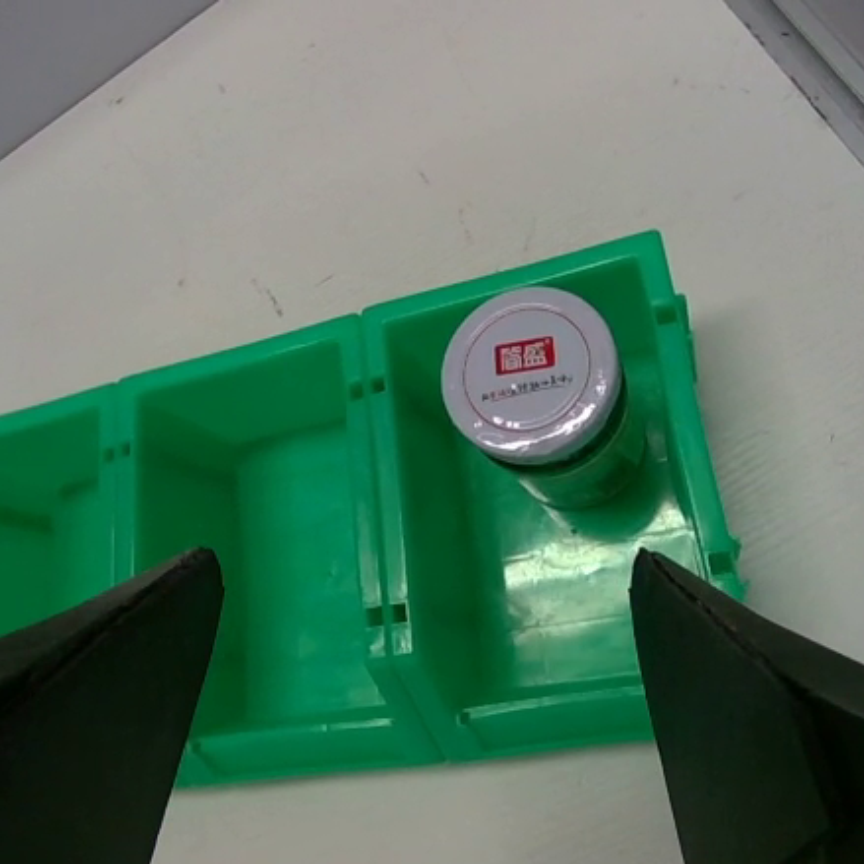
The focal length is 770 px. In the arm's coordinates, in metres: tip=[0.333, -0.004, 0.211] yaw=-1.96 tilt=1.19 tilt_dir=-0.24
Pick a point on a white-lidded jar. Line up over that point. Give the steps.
White-lidded jar: pixel (538, 398)
Spot straight below the gripper: (599, 641)
Error right in the picture: about 0.000 m
Error up in the picture: about 0.072 m
Picture right, in the arm's axes = (cos(yaw), sin(yaw)) = (cos(-1.96), sin(-1.96)) = (-0.379, -0.925)
Picture up, in the arm's axes = (-sin(yaw), cos(yaw)) = (0.925, -0.379)
Move = error right * picture right + error up * picture up = 0.000 * (-0.379, -0.925) + 0.072 * (0.925, -0.379) = (0.067, -0.027) m
New position = tip + move = (0.333, -0.004) + (0.067, -0.027) = (0.400, -0.031) m
Distance to move = sqrt(0.067^2 + (-0.027)^2) = 0.072 m
Already lined up (within 0.02 m)? 0.072 >= 0.02, so no
